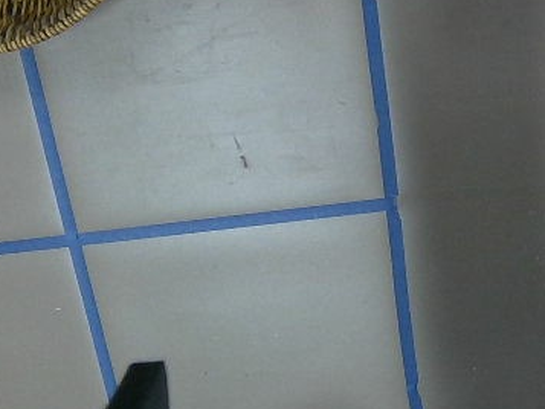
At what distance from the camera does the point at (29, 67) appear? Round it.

About 50cm from the camera.

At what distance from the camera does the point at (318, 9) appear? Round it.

About 47cm from the camera.

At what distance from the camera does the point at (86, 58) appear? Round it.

About 50cm from the camera.

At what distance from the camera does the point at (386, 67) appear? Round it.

About 48cm from the camera.

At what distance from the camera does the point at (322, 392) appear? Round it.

About 58cm from the camera.

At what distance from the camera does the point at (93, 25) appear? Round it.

About 49cm from the camera.

